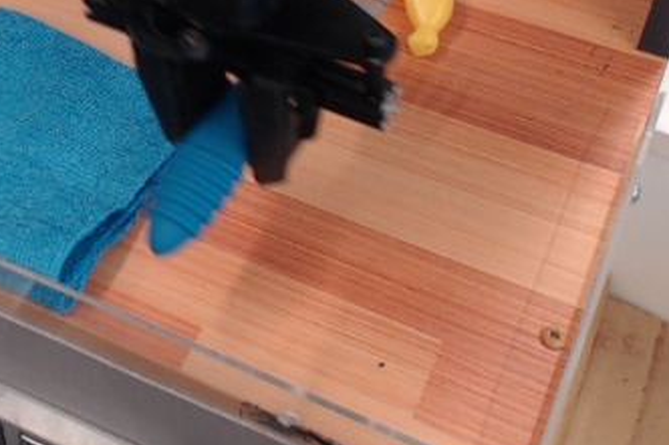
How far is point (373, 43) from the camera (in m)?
0.324
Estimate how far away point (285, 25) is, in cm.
33.2
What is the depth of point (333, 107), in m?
0.345
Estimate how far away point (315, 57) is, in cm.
34.5
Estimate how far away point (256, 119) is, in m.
0.353
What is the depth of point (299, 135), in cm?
38.1
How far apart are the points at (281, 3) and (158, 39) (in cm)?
4.1
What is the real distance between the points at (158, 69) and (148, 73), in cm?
0.6
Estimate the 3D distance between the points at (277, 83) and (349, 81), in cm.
2.0
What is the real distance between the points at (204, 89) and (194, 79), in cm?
1.0
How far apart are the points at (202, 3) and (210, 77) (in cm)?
6.0
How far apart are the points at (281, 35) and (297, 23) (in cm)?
0.6
